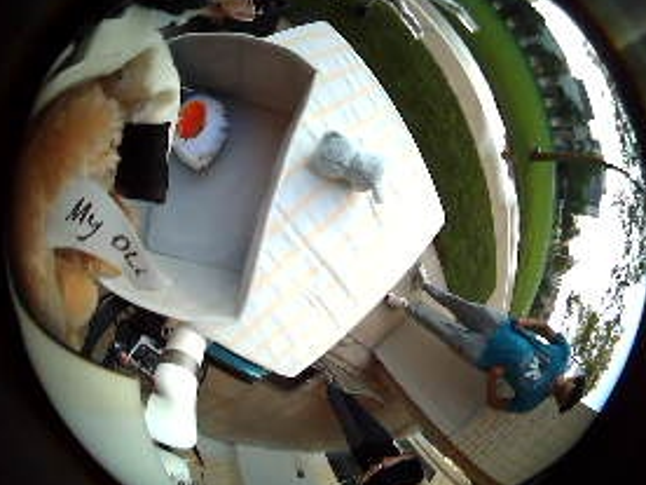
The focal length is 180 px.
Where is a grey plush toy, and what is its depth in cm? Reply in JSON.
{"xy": [335, 160], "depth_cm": 29.5}
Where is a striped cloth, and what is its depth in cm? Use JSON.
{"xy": [335, 251], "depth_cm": 39.6}
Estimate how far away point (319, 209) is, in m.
0.365
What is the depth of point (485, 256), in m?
2.080
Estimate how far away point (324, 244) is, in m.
0.383
